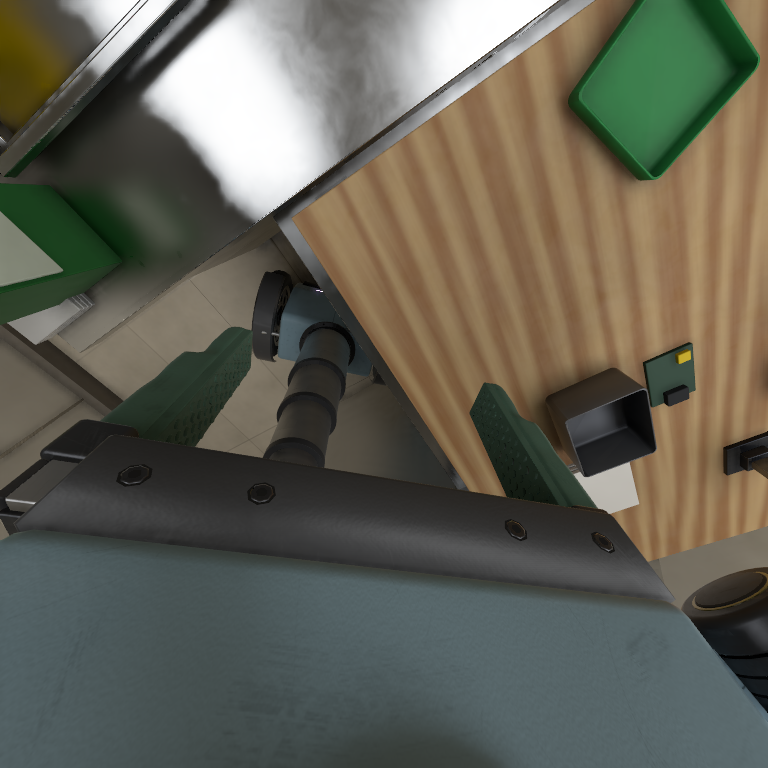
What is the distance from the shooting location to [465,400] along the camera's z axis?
0.581 metres

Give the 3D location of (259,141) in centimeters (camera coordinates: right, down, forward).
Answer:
(-15.7, -30.5, 39.5)

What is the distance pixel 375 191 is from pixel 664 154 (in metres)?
0.364

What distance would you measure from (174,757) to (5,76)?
652mm

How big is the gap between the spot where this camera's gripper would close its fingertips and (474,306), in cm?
38.7

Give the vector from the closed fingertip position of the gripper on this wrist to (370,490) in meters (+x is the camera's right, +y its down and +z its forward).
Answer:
(0.004, 0.026, -0.090)

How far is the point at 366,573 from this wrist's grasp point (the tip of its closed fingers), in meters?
0.109

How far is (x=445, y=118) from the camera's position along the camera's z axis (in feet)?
1.222

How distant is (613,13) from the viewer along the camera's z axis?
33.3 centimetres

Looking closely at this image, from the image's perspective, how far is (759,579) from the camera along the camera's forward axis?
26.3cm

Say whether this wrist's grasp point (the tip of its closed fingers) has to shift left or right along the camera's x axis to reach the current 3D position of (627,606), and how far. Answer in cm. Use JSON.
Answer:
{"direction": "right", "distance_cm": 4.9}

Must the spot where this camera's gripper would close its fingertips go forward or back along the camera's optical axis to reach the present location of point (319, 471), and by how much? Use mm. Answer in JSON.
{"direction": "back", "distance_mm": 89}

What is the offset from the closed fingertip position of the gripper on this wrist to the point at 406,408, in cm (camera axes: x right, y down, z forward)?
(5.5, 5.7, 52.2)

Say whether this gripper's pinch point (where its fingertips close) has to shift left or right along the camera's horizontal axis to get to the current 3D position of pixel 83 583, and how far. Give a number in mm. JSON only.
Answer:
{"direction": "left", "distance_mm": 30}

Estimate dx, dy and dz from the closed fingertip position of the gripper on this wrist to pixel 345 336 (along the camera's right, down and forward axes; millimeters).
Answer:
(-126, -159, 928)

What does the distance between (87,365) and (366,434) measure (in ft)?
4.638

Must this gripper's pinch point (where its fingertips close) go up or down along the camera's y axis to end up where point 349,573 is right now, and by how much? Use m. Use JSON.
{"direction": "down", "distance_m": 0.033}

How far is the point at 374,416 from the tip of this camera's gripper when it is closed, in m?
1.241

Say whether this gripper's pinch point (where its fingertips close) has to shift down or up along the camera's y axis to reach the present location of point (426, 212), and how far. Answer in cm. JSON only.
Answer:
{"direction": "up", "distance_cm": 22.6}

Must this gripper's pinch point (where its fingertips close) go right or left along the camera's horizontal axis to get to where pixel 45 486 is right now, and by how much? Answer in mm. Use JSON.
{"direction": "left", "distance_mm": 55}
